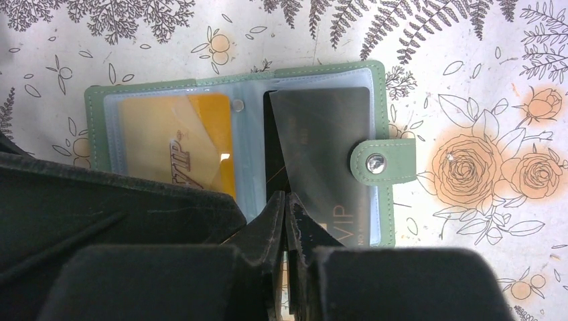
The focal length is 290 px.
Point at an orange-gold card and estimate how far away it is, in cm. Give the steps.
Pixel: (176, 126)
Edge pixels: (124, 150), (231, 145)
Size in the image = √((231 − 124)² + (150 − 145)²) = 107 px
True size ≈ 5.5 cm
Depth = focal length × true size ÷ size in the image = 290 × 5.5 ÷ 107 = 14.9 cm
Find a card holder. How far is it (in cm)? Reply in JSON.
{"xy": [243, 88], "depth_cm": 15.1}
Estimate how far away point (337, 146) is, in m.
0.151
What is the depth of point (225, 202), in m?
0.095
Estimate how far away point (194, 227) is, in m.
0.089
